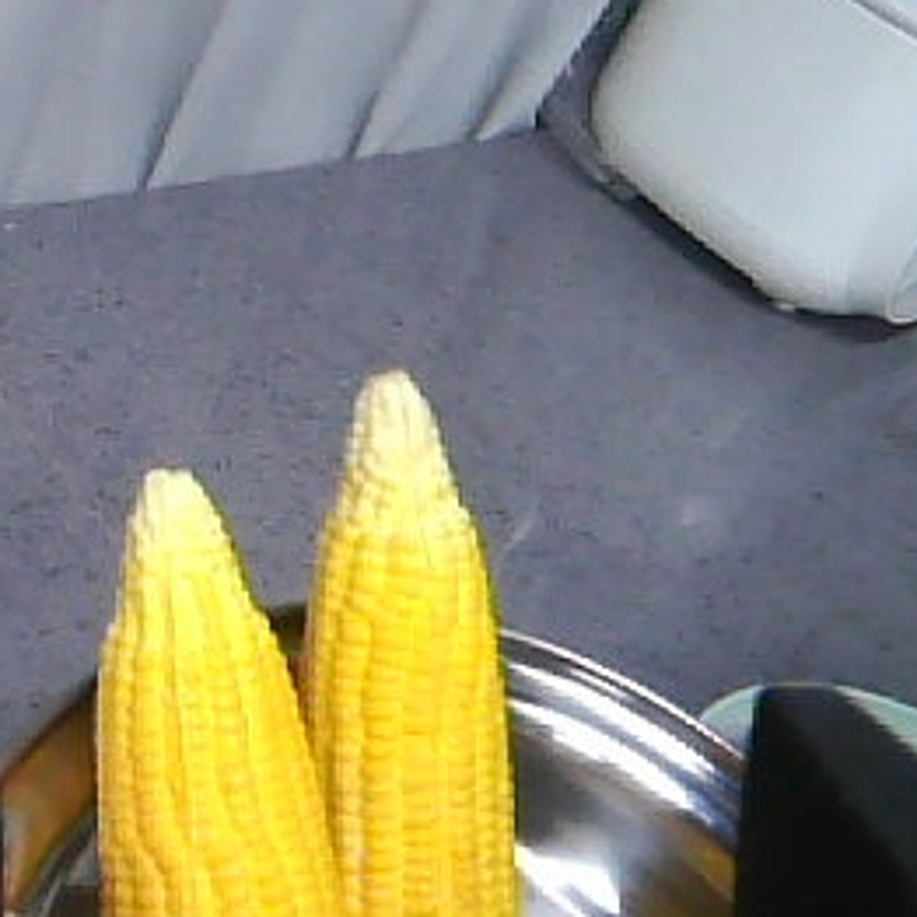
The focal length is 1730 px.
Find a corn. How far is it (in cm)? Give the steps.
Location: (218, 890)
Endpoints: (105, 916), (335, 870)
Apparent size = sqrt((335 - 105)^2 + (916 - 870)^2) = 235 px
Physical size: about 4.6 cm
Depth = focal length * physical size / apparent size = 1730 * 4.6 / 235 = 33.9 cm
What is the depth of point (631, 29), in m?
0.92
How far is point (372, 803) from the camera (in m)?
0.37
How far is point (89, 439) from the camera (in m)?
0.65
